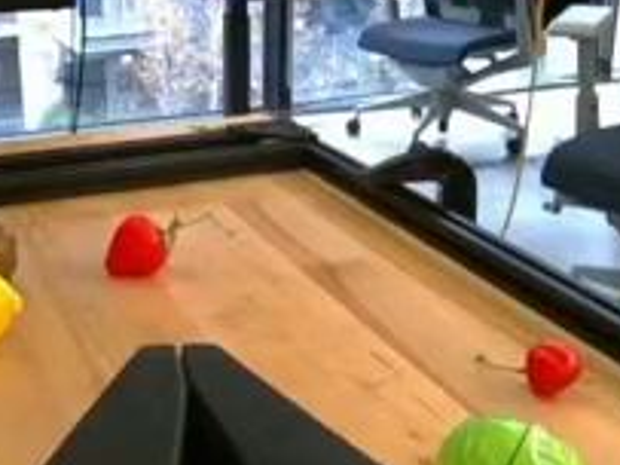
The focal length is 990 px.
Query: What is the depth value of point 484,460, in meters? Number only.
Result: 0.386
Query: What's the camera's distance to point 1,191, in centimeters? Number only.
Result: 72.9
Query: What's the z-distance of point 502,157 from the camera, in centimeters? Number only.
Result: 330.1
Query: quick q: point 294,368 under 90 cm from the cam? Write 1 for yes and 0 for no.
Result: 1
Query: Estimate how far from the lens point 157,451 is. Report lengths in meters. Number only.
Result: 0.078
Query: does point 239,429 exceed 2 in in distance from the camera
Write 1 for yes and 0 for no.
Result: 1
